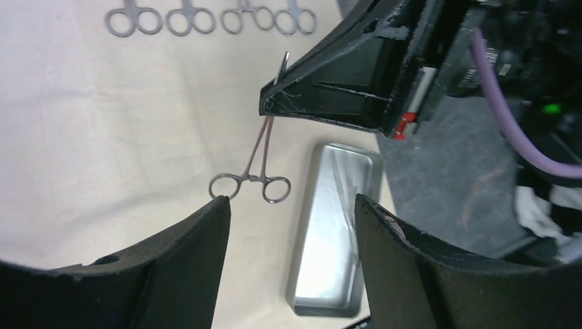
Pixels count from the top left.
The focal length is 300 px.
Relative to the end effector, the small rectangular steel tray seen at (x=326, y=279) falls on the right.
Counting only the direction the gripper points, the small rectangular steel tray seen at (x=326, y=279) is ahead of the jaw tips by 4.3 centimetres.
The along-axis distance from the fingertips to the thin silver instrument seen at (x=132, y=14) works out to 23.6 centimetres.
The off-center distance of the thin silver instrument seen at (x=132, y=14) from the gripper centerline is 16.6 centimetres to the left.
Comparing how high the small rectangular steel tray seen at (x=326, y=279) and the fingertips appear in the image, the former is lower.
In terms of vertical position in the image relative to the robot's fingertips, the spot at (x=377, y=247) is further down.
